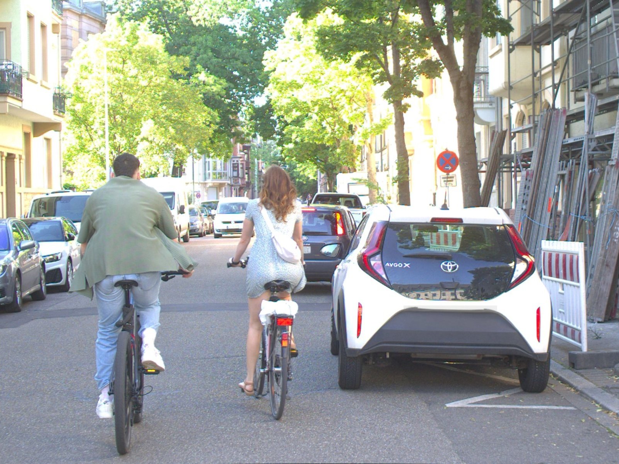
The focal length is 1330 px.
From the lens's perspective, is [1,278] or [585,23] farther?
[585,23]

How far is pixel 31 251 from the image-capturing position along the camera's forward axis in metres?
20.7

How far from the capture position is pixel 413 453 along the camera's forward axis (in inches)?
332

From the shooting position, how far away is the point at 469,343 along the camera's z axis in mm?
10347

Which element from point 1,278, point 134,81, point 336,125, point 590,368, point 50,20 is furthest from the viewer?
point 336,125

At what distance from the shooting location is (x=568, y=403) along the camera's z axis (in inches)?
416

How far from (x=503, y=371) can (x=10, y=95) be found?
91.4 feet

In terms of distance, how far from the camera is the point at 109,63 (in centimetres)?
6737

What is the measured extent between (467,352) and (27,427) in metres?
3.38

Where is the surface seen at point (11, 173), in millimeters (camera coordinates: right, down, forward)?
(-8819, -1707, 39292)

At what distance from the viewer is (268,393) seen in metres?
10.3

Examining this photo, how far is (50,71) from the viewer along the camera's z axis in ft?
134

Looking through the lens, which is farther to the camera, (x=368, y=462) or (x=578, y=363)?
(x=578, y=363)

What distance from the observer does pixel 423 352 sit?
1038cm

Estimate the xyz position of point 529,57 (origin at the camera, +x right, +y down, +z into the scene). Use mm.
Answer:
(5462, -4306, 32800)

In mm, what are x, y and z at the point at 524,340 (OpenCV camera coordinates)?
(1699, 848, 10442)

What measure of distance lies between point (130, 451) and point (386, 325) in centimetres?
318

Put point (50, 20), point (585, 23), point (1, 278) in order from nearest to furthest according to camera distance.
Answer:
point (1, 278) → point (585, 23) → point (50, 20)

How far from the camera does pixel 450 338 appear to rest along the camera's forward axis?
408 inches

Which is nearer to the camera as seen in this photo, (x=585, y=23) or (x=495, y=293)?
(x=495, y=293)

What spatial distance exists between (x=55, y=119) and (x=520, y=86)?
16.9m

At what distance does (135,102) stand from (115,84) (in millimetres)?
2842

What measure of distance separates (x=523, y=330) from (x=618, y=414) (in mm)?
1006
